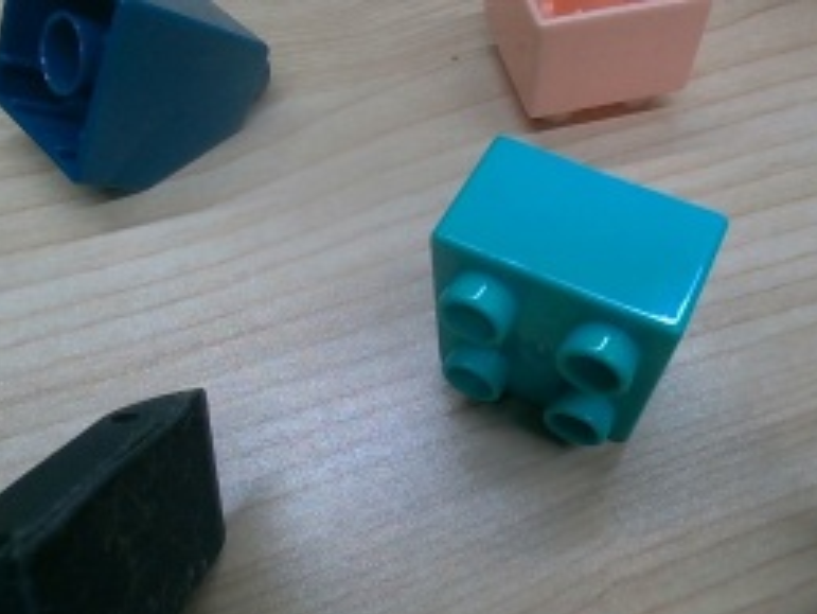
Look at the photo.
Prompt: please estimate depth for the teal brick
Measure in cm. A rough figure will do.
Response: 8 centimeters

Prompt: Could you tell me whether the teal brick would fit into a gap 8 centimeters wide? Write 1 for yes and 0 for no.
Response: 1

